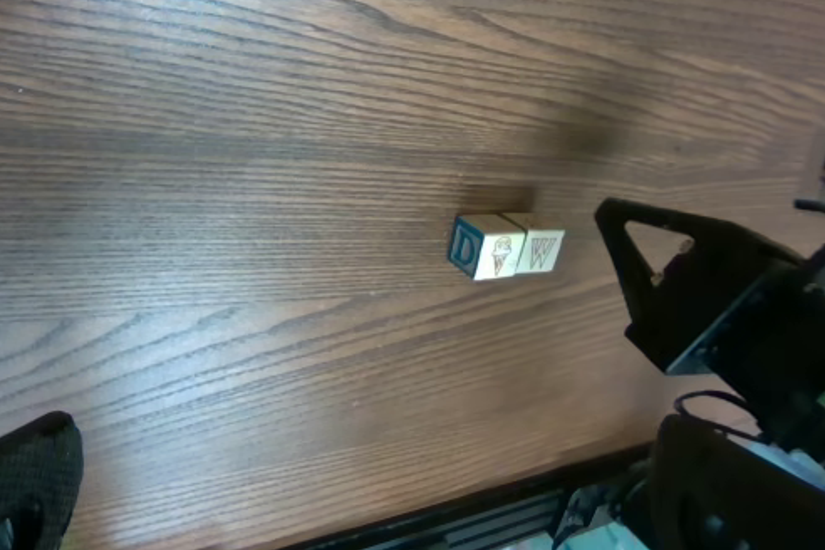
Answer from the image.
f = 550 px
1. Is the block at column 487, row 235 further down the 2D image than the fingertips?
No.
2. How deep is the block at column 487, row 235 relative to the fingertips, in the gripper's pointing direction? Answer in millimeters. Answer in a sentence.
Counting only the direction the gripper points, the block at column 487, row 235 is ahead of the jaw tips by 208 mm.
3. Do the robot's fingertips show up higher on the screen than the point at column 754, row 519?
Yes.
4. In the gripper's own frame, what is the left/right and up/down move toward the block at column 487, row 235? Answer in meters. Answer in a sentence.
Aligning the claw with the block at column 487, row 235 in the tool frame takes 0.073 m right and 0.054 m down.
